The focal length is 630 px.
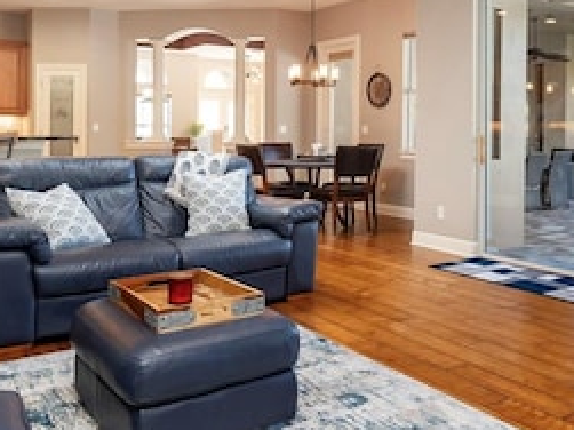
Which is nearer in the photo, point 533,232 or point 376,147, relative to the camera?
point 533,232

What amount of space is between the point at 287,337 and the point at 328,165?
14.8ft

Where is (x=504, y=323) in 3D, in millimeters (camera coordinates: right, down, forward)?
(1261, 608, 3633)

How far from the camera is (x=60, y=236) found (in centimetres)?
379

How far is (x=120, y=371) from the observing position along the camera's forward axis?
7.36 ft

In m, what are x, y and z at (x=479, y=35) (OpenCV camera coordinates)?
(1.67, -1.56, 5.19)

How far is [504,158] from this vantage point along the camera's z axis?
5317 mm

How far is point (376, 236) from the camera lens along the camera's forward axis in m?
6.50

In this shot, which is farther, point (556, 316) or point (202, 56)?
point (202, 56)

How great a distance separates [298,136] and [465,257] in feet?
14.7

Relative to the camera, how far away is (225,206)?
13.8 feet

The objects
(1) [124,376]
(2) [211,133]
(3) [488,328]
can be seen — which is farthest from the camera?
(2) [211,133]

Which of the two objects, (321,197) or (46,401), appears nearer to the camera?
(46,401)

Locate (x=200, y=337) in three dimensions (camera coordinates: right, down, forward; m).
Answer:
(-0.28, 0.40, 2.30)

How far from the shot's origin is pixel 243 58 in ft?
30.5

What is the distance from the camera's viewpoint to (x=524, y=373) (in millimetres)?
2924

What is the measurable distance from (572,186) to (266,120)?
5191mm

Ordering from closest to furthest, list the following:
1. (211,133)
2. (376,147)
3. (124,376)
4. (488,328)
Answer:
(124,376)
(488,328)
(376,147)
(211,133)

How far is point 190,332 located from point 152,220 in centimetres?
214

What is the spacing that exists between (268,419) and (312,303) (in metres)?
1.74

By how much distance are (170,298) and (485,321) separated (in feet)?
6.48

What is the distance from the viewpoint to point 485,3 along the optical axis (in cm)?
515

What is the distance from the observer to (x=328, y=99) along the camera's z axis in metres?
9.02
